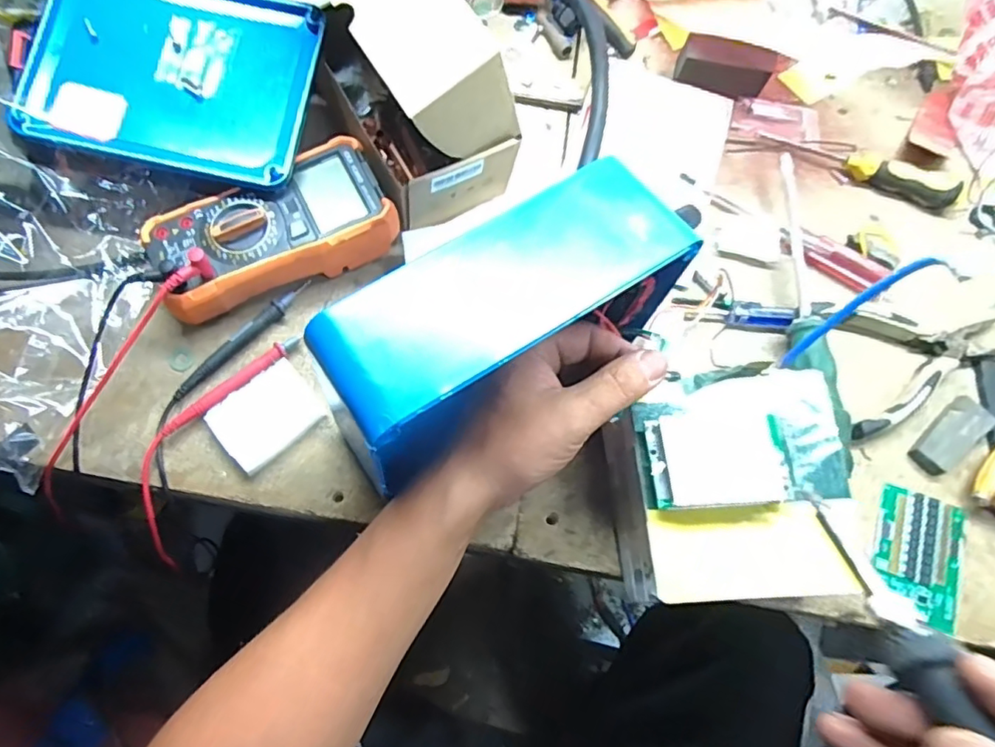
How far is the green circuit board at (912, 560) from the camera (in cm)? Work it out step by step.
Edge pixels: (938, 499), (925, 622)
Physical size ≈ 8.2 cm
Size in pixels = √((938 − 925)² + (622 − 499)²) = 124 px
Focal length ≈ 570 px
Distance = focal length × physical size / size in pixels = 570 × 8.2 / 124 = 37.7 cm
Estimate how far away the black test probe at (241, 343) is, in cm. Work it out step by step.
Edge pixels: (171, 401), (305, 285)
Physical size ≈ 12.9 cm
Size in pixels = √((305 − 171)² + (401 − 285)²) = 177 px
Distance = focal length × physical size / size in pixels = 570 × 12.9 / 177 = 41.5 cm
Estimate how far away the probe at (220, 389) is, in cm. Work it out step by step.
Edge pixels: (160, 435), (300, 336)
Physical size ≈ 12.2 cm
Size in pixels = √((300 − 160)² + (435 − 336)²) = 171 px
Distance = focal length × physical size / size in pixels = 570 × 12.2 / 171 = 40.7 cm
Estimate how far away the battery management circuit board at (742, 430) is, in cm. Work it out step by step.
Edge pixels: (642, 446), (844, 432)
Physical size ≈ 11.7 cm
Size in pixels = √((844 − 642)² + (446 − 432)²) = 202 px
Distance = focal length × physical size / size in pixels = 570 × 11.7 / 202 = 33.0 cm
